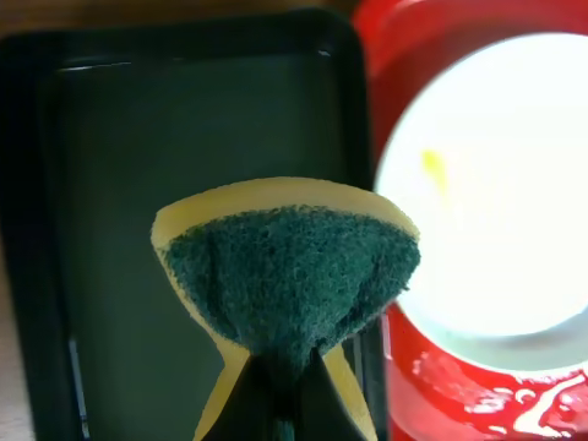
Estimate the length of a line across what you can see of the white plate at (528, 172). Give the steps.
Actual size ~ 18.8 cm
Opposite edges: (527, 36), (527, 370)
Size in pixels = 370 - 36 = 334 px
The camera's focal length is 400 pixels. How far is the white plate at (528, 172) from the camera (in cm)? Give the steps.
Distance = focal length * actual size / size in pixels = 400 * 18.8 / 334 = 22.5 cm
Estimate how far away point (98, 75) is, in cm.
22.4
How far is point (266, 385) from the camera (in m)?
0.071
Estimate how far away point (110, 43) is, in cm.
20.0
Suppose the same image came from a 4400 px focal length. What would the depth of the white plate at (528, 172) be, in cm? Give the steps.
Distance = focal length * actual size / size in pixels = 4400 * 18.8 / 334 = 247.7 cm
